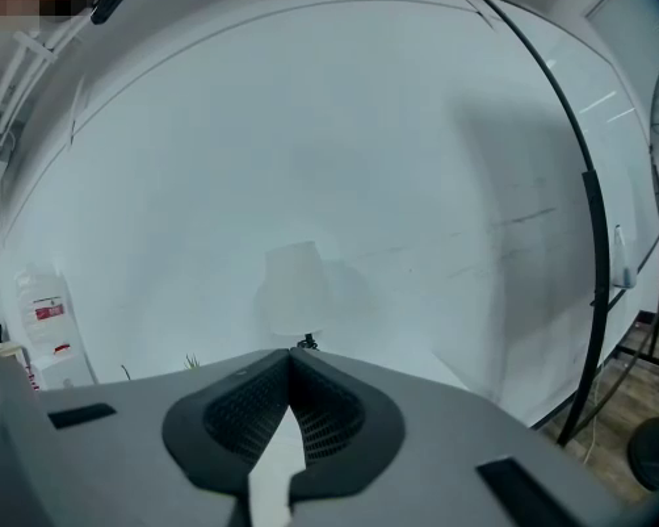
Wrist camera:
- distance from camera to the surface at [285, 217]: 20.8 inches
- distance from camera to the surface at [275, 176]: 20.5 inches
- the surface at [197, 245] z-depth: 20.5 inches
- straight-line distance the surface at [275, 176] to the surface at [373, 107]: 15.1 inches
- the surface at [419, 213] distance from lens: 21.2 inches
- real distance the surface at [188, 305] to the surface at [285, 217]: 16.6 inches
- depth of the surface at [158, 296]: 20.6 inches
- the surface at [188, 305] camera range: 20.8 inches
